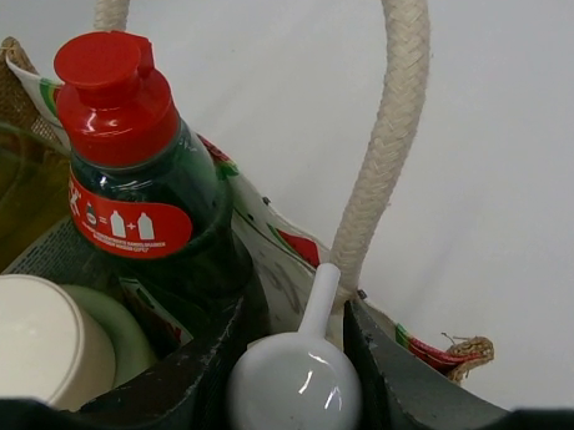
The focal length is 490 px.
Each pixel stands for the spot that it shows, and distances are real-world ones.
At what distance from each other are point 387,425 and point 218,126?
1.076ft

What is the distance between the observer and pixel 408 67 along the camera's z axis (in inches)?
4.41

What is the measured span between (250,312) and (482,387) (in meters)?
0.173

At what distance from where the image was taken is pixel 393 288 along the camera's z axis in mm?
311

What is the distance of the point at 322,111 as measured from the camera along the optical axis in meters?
0.386

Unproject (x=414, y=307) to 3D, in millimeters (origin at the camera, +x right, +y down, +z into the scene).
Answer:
(81, 59, 305)

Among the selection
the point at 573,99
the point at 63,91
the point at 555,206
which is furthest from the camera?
the point at 573,99

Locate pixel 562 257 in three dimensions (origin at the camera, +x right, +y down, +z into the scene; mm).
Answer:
(187, 29, 321)

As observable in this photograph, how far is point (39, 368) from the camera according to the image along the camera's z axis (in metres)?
0.136

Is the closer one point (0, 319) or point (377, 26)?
point (0, 319)

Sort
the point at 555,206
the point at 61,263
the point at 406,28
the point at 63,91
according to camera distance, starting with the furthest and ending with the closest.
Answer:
the point at 555,206 > the point at 61,263 > the point at 63,91 > the point at 406,28

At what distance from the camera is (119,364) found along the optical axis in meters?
0.168

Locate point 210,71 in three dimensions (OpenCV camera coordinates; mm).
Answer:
(-62, -117, 409)

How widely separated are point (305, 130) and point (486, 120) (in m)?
0.143

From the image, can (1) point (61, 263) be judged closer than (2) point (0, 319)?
No

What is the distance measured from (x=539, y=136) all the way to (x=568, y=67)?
3.34 inches

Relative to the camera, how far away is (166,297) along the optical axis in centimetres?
18.4

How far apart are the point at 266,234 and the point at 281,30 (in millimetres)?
308

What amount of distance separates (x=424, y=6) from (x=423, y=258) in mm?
233

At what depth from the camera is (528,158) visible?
0.362 metres

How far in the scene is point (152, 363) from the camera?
0.584 ft

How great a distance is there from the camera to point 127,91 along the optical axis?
124 mm
